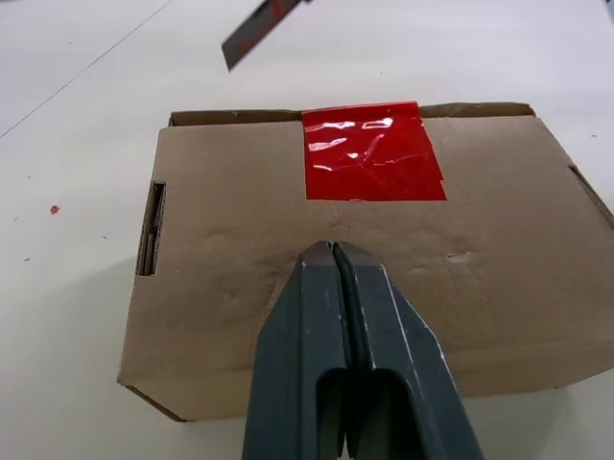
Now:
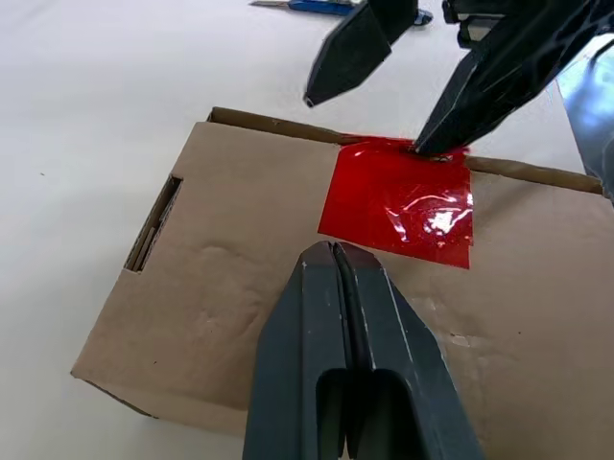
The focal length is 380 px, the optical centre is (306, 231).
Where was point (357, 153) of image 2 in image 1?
moved
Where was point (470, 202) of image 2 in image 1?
moved
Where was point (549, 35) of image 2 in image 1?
out of view
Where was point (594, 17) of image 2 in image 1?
out of view
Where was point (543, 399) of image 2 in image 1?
out of view
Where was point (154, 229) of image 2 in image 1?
on the gripper
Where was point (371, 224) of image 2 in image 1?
moved
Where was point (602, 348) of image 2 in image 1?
out of view
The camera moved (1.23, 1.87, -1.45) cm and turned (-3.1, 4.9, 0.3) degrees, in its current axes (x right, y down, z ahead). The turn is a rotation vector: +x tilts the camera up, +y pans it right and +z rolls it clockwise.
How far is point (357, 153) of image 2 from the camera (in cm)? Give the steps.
Match in image 1: it moved, so can't triangulate
Depth ≈ 12.4 cm
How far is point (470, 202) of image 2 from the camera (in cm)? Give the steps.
Match in image 1: it moved, so can't triangulate
Depth ≈ 11.5 cm
